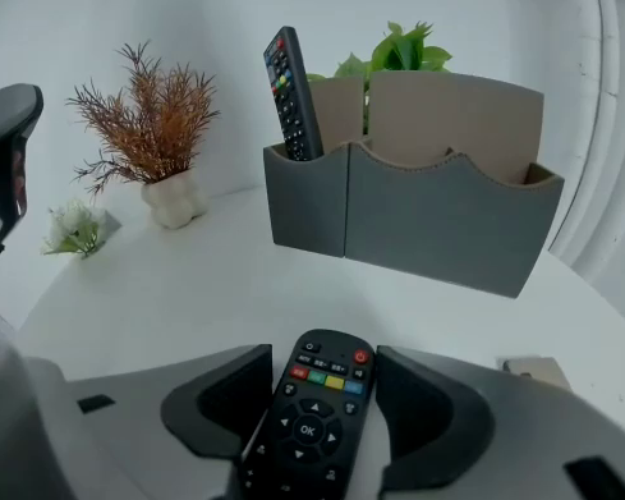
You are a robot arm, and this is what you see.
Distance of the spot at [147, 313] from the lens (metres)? around 0.145 metres
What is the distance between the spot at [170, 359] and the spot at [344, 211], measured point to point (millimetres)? around 175 millimetres
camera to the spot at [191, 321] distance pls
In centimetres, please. around 13.6 centimetres
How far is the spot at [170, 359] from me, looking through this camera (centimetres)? around 10.9 centimetres
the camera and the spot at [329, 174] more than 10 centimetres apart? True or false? true
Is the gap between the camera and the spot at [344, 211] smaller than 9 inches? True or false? true
